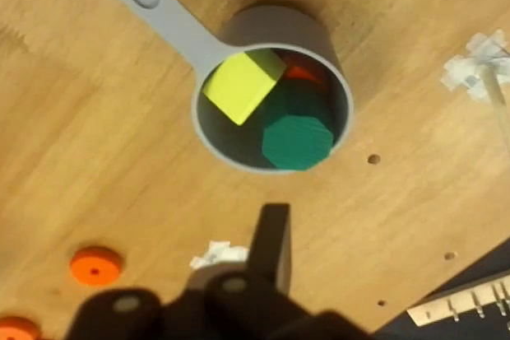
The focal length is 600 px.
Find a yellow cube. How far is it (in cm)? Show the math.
Position in the image: (242, 81)
Opposite edges: (224, 61), (265, 97)
Span in the image = √((265 - 224)² + (97 - 61)²) = 55 px
Real span ≈ 2.8 cm
Depth = focal length × real span / span in the image = 600 × 2.8 / 55 = 30.5 cm
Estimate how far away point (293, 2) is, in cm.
34.7
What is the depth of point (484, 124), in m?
0.422
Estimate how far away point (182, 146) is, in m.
0.407
